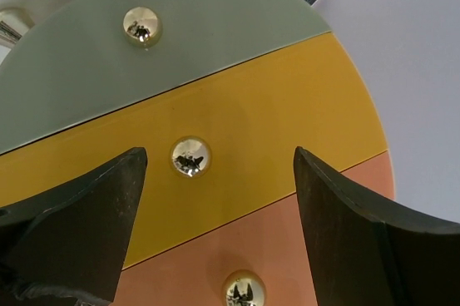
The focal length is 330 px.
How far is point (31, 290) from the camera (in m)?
0.068
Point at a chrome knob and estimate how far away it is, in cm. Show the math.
Location: (244, 287)
Opposite edges: (225, 288), (264, 288)
Size in the image = 264 - 225 = 39 px
Real size ≈ 1.9 cm
Depth = focal length · real size / size in the image = 330 · 1.9 / 39 = 16.1 cm
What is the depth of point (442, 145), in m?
0.318
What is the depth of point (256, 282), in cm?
15.6
